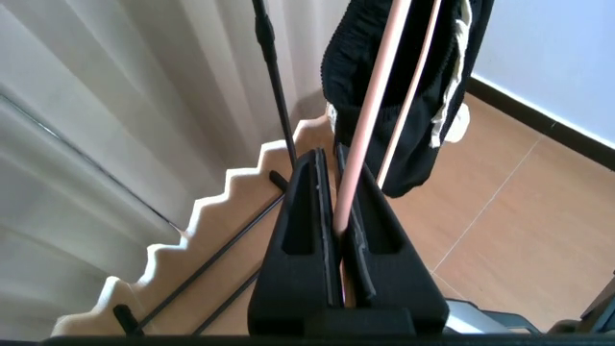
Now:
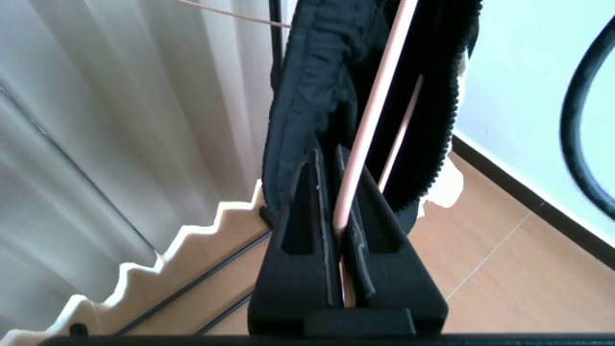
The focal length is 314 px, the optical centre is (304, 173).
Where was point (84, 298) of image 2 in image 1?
[118, 279]
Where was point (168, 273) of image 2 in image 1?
[194, 247]
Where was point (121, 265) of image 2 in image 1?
[148, 248]
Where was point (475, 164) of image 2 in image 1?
[481, 96]
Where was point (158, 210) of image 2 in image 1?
[170, 189]
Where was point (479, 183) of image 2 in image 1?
[486, 114]
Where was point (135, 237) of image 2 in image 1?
[156, 219]
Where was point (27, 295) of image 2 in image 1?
[67, 285]
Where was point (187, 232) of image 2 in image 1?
[202, 204]
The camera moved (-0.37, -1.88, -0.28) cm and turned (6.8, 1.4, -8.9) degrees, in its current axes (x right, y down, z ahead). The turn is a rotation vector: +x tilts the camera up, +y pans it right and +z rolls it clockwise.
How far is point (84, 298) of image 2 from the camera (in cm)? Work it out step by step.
Match in image 1: (118, 279)
Lens distortion: small
Corrected for the turn = (118, 279) rotated by (-6.8, -1.4, 8.9) degrees = (81, 291)
Shift in y = 291 - 298 = -7 px, too small to triangulate
Estimated depth ≈ 111.4 cm
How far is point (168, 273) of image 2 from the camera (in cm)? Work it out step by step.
Match in image 1: (194, 247)
Lens distortion: small
Corrected for the turn = (194, 247) rotated by (-6.8, -1.4, 8.9) degrees = (168, 269)
Shift in y = 269 - 273 = -4 px, too small to triangulate
Estimated depth ≈ 121.4 cm
